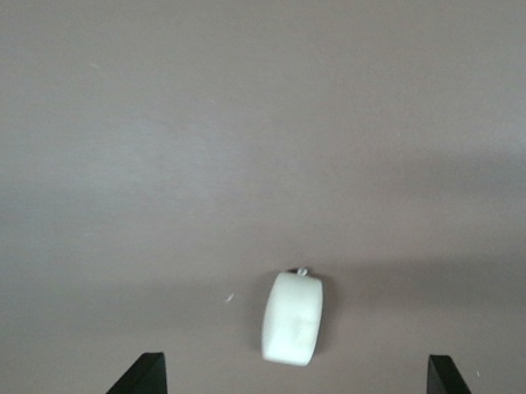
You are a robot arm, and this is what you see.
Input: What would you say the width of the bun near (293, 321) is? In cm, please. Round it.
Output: Maybe 4 centimetres.
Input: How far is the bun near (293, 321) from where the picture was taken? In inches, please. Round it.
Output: Approximately 12 inches.
